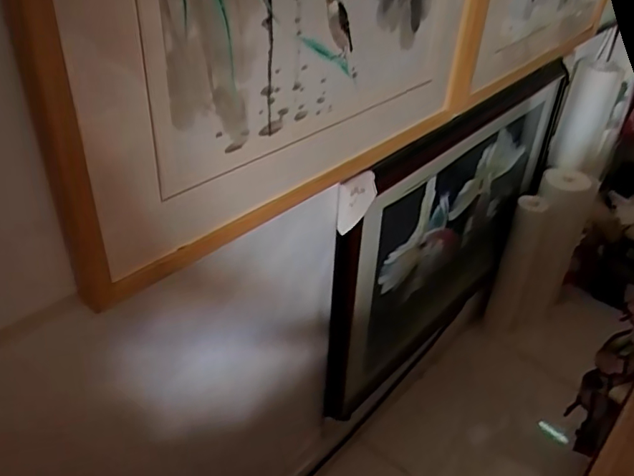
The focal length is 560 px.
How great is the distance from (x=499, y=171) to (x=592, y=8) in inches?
17.75

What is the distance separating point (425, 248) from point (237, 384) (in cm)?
58.4

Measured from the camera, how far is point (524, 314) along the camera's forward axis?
190.8 centimetres

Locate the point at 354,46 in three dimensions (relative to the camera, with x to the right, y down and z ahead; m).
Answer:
(0.048, -0.245, 0.714)

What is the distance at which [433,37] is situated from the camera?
865mm

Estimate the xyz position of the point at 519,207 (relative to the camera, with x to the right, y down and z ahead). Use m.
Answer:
(0.603, -0.091, 1.668)

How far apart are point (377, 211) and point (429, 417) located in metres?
1.428

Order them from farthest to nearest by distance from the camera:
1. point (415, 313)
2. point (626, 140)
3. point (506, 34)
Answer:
point (626, 140) → point (415, 313) → point (506, 34)

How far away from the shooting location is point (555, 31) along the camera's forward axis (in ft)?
4.185

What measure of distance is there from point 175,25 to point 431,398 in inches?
74.88

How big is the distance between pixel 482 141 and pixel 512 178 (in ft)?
1.174

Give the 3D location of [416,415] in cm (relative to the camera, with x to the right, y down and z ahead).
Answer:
(38.6, 68.8, 216.7)

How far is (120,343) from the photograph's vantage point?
70.8 centimetres

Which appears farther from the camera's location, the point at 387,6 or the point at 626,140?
the point at 626,140

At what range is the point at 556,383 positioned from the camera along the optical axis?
2133 millimetres

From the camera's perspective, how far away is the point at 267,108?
66.2 cm

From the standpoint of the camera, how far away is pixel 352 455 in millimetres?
1456

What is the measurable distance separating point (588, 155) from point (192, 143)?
1421 mm

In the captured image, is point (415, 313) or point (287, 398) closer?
point (287, 398)

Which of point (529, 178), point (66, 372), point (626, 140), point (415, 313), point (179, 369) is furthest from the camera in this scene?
point (626, 140)

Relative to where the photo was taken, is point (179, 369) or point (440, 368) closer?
point (179, 369)

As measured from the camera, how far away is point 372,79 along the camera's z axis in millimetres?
796

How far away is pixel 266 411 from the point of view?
104.9cm
